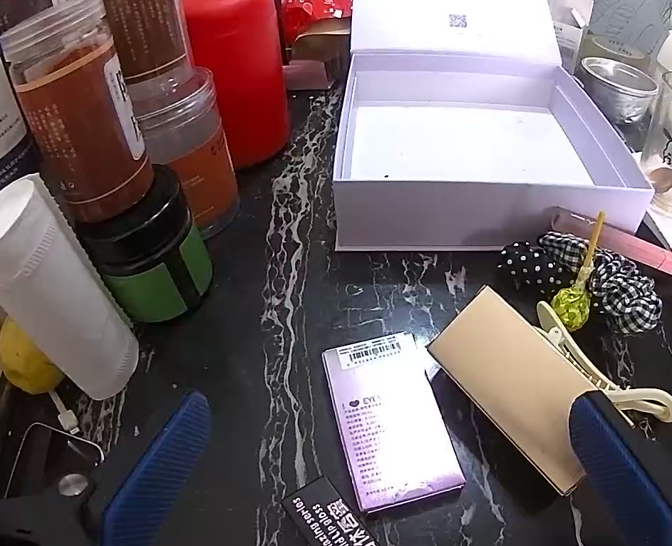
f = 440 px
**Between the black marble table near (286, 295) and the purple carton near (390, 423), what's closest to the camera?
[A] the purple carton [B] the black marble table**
A

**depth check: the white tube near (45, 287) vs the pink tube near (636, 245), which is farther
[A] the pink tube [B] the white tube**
A

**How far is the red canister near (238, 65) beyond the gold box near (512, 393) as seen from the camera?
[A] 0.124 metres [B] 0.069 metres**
A

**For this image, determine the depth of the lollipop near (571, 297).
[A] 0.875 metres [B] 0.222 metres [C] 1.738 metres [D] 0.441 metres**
B

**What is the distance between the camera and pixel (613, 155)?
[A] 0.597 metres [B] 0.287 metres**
B

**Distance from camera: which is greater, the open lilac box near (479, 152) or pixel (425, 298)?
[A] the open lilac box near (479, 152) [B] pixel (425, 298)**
A

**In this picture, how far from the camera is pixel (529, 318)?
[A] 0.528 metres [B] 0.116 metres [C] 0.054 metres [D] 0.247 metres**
D

